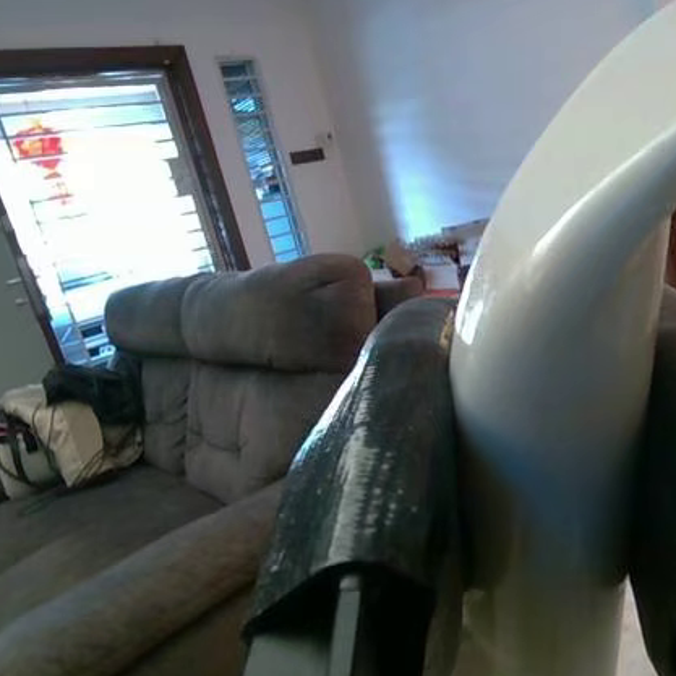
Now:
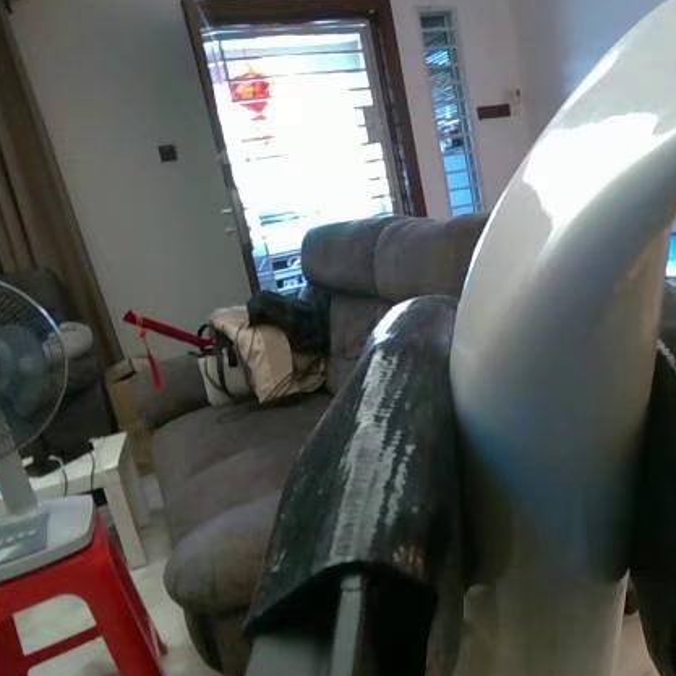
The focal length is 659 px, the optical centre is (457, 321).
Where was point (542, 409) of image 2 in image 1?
on the gripper
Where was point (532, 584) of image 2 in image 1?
on the gripper
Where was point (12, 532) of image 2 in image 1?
out of view
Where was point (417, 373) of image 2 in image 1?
on the gripper
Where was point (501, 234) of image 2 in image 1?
moved
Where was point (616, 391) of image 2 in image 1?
on the gripper
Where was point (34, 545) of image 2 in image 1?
out of view
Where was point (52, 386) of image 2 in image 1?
out of view
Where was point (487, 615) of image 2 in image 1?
on the gripper
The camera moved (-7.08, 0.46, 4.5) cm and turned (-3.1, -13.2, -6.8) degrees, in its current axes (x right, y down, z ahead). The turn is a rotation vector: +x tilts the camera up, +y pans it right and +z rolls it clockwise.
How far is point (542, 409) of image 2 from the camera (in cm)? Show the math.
Same point in image 1: it moves with the camera, so can't triangulate
Depth by eye ~ 6.2 cm
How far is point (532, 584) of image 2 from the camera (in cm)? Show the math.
Same point in image 1: it moves with the camera, so can't triangulate
Depth by eye ~ 7.5 cm
